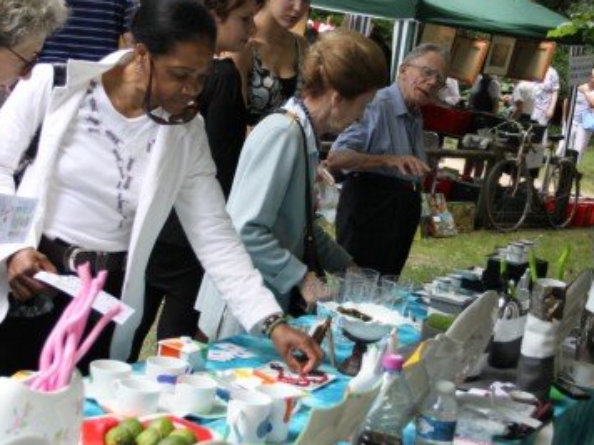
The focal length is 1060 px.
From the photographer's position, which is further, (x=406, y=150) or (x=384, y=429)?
(x=406, y=150)

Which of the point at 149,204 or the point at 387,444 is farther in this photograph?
the point at 149,204

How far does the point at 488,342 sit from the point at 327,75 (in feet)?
2.81

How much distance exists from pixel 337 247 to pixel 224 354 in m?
0.82

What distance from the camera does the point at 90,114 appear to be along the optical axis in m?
2.45

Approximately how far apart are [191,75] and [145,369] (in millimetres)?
650

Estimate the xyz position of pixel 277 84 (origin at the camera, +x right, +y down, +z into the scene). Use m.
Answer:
(-0.07, -0.48, 3.65)

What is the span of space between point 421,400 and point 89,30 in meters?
4.39

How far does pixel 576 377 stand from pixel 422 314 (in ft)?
1.85

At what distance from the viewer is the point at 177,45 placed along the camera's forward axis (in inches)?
91.5

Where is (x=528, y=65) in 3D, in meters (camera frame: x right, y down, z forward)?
(2.36, -1.60, 10.79)

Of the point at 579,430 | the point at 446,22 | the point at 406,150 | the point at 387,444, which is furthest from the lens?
the point at 446,22

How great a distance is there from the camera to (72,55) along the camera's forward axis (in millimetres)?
6021

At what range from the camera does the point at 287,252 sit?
2.89 metres

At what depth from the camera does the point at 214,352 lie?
2.57 metres

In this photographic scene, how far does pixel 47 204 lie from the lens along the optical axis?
8.03 feet

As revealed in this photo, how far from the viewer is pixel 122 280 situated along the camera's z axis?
8.40 ft

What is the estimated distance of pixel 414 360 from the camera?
215 cm

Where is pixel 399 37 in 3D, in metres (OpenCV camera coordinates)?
(0.86, -1.55, 8.85)

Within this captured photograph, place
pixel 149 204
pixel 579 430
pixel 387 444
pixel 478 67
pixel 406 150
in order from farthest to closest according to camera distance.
pixel 478 67
pixel 406 150
pixel 579 430
pixel 149 204
pixel 387 444

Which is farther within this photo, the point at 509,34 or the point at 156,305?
the point at 509,34

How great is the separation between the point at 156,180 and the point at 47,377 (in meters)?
1.07

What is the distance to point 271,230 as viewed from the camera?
2.93m
